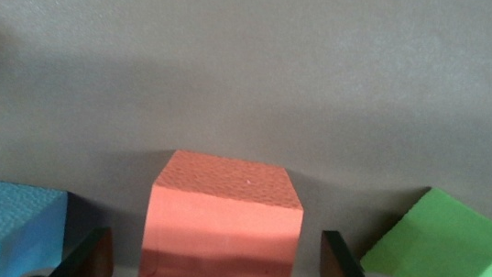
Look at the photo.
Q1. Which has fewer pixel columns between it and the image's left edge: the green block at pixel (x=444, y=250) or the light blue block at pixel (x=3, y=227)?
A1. the light blue block

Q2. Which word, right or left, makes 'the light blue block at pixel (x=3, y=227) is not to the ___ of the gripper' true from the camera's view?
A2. right

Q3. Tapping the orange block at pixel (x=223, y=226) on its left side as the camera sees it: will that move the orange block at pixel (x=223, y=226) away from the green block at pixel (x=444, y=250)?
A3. no

